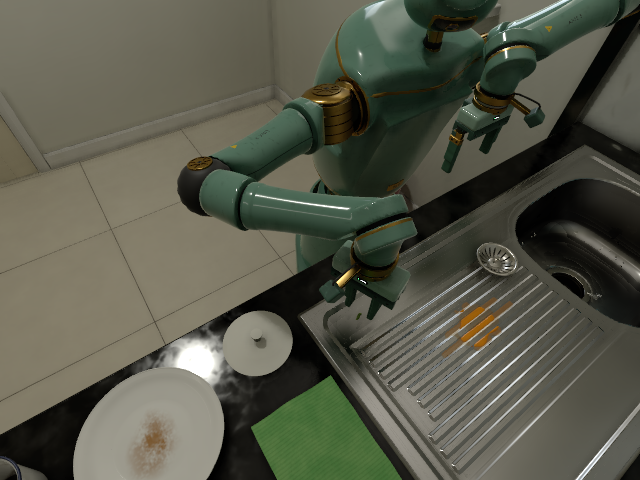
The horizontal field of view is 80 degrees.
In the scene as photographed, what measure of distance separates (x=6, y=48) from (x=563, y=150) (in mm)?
2231

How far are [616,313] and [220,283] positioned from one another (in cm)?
140.1

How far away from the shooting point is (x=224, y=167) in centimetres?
59.1

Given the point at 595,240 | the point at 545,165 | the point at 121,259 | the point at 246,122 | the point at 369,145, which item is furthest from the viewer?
the point at 246,122

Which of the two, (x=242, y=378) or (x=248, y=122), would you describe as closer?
(x=242, y=378)

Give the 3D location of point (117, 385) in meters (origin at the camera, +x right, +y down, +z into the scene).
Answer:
(-0.306, 0.220, 0.575)

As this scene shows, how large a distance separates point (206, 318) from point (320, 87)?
45.22 inches

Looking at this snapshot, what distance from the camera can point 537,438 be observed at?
57.4cm

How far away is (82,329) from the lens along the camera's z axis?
1539mm

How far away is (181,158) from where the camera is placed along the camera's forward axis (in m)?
2.235

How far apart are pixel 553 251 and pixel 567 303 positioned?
375 millimetres

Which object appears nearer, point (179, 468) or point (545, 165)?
point (179, 468)

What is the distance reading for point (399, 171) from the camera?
3.389ft

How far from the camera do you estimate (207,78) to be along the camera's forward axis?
7.598ft

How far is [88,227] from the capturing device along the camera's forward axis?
1876 mm

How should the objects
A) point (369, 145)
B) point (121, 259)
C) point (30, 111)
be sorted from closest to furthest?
point (369, 145), point (121, 259), point (30, 111)

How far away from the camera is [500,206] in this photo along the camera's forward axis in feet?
2.897

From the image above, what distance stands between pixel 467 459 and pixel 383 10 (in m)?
0.842

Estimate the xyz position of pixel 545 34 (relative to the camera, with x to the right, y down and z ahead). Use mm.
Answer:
(367, -334, 620)

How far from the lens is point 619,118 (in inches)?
41.08

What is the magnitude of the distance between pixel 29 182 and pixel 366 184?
199.2 centimetres

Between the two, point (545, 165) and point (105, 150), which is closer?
point (545, 165)

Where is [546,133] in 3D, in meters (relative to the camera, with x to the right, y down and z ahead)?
(0.733, -0.345, 1.233)
